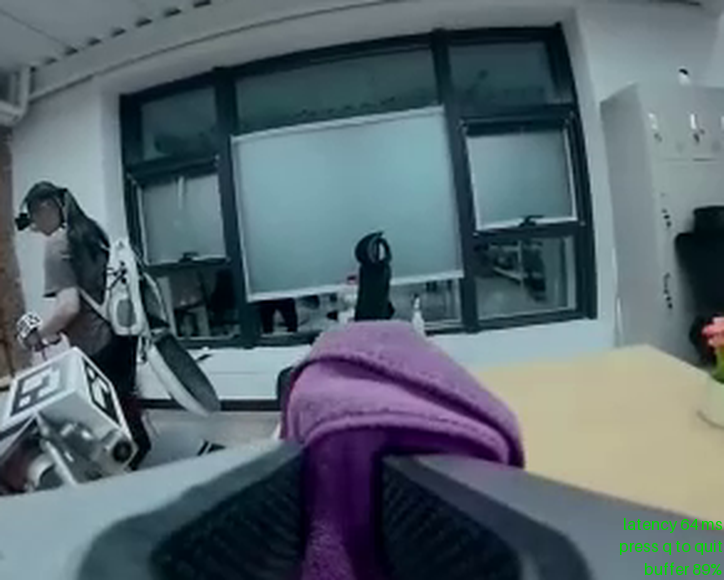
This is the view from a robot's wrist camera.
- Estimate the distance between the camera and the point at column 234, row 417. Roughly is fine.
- 233cm
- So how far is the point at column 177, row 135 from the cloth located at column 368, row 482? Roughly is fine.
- 311cm
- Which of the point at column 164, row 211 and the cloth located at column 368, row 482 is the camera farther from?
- The point at column 164, row 211
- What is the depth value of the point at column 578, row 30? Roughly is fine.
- 196cm
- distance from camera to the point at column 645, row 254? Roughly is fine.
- 178cm
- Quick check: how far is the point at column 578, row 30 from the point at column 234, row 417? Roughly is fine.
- 339cm
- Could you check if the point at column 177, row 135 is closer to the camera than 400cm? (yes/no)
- Yes
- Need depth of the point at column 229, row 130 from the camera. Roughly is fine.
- 248cm
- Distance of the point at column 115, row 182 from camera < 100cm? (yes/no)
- No
